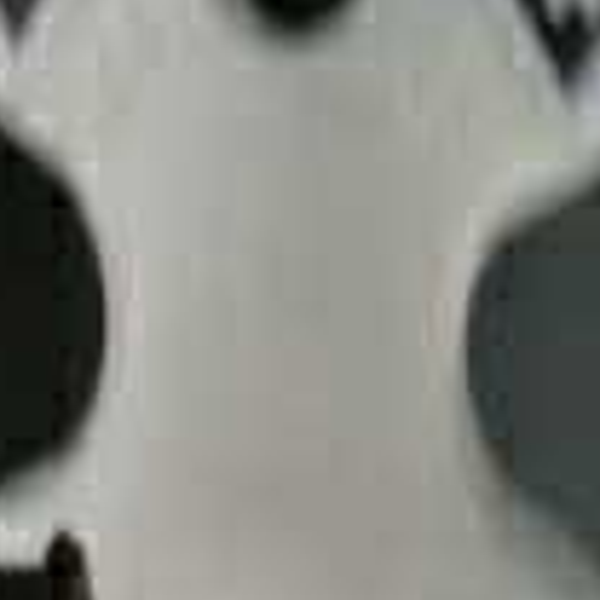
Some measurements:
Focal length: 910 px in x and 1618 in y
Is the spot at [262, 170] set back farther from the camera than the spot at [545, 227]? (yes/no) -> no
What is the depth value of the spot at [354, 308]? -> 10.2 cm
Which lies at the greater depth: the spot at [325, 297] or the spot at [568, 199]? -> the spot at [568, 199]
Tell me how far into the scene the spot at [216, 25] sits, measured from the camera. -> 10.4 cm
Could you tell me how far apart the spot at [325, 297] and the spot at [568, 199] really are? -> 6.1 cm
Depth reading at the spot at [268, 124]? -> 10.3 cm
What is the distance between the spot at [354, 308] and the spot at [545, 227], measured point to point? -> 5.8 cm
